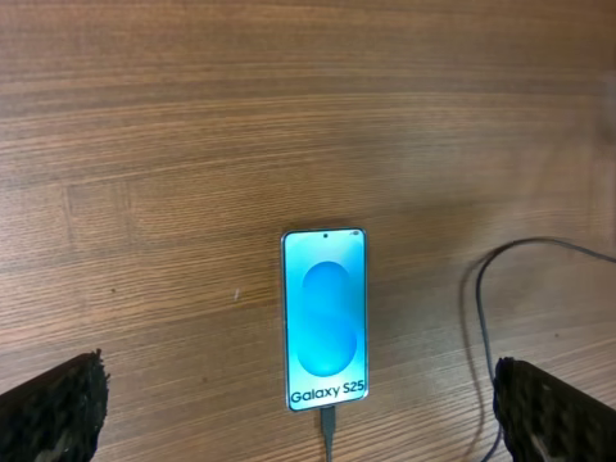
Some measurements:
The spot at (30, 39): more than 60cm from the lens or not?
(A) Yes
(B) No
B
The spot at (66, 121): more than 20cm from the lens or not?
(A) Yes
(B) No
A
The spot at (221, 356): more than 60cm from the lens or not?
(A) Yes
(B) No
B
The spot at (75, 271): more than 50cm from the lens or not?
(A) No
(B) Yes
A
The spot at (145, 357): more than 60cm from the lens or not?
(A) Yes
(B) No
B
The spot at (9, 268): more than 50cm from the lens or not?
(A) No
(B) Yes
A
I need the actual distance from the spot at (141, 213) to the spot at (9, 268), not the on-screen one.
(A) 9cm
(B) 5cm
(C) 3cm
A
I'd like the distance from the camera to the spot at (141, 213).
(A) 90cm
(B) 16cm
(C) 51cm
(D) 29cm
D
